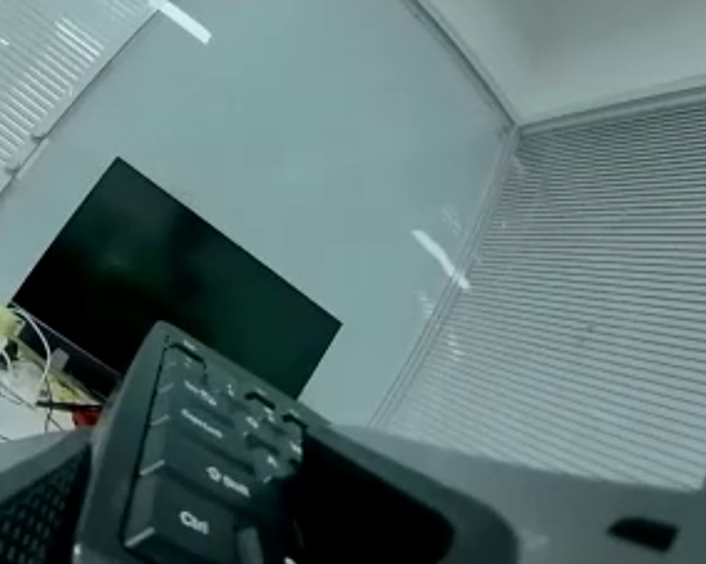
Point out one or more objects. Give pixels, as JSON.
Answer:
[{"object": "keyboard", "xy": [200, 488]}]

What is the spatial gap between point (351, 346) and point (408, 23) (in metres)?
1.125

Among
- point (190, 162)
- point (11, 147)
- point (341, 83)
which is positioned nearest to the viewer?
point (11, 147)

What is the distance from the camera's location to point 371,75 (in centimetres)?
113.8

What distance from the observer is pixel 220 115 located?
85.6 centimetres

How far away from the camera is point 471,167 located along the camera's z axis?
144.3 cm

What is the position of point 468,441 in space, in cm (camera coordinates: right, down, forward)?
(33.1, 42.8, 106.0)

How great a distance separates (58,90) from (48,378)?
2.150 ft

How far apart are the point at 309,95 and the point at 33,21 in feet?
2.521

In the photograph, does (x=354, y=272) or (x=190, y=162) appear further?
(x=354, y=272)

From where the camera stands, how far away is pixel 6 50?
504 millimetres

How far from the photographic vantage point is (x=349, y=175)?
1109 millimetres

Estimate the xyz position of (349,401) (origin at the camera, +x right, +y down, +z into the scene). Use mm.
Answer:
(-1, 367, 1185)

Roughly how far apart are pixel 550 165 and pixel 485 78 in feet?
1.347

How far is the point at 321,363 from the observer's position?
1.112 meters

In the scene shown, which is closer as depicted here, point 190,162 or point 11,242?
point 11,242

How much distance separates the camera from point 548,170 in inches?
56.00

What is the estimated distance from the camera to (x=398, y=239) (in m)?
1.242
